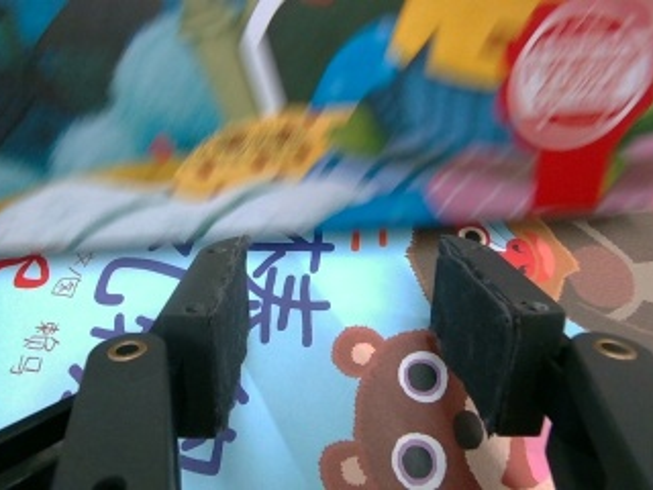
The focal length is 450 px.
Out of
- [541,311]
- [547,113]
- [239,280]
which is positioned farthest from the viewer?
[547,113]

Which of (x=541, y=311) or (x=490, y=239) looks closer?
(x=541, y=311)

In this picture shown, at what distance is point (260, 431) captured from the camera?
0.320 ft

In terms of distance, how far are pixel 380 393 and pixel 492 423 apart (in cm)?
3.2

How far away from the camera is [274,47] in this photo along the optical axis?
0.102m

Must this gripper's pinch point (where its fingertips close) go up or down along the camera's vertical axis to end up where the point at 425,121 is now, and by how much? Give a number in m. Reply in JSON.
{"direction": "up", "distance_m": 0.037}

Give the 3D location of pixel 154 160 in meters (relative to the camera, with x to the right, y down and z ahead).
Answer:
(-0.045, -0.022, 0.113)

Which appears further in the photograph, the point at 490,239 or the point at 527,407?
the point at 490,239

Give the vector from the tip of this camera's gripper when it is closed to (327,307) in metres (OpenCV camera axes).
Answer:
(-0.003, 0.009, 0.001)

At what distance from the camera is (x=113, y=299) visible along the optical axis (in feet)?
0.385

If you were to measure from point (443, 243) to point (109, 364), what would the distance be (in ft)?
0.213

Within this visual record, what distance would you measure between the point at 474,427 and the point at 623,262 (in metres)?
0.060

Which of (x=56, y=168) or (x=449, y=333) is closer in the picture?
(x=449, y=333)

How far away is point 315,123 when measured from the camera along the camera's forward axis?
4.32 inches

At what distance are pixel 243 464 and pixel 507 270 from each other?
67mm

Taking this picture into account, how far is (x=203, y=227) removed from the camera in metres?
0.121

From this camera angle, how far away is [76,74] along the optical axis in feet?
0.338

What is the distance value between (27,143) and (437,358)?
0.378ft

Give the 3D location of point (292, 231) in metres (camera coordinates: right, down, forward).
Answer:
(-0.009, -0.004, 0.122)

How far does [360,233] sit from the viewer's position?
126 millimetres

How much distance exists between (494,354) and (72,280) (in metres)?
0.110

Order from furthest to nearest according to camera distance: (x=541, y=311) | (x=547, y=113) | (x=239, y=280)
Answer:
(x=547, y=113) → (x=239, y=280) → (x=541, y=311)

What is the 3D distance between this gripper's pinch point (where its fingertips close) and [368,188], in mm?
23

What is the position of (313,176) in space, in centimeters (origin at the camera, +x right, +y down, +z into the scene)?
(-0.4, -1.8, 11.5)

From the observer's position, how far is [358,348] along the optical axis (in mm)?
107

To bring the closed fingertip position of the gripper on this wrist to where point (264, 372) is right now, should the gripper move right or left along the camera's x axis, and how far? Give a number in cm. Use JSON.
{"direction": "left", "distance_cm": 1.8}

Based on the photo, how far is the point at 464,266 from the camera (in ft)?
0.268
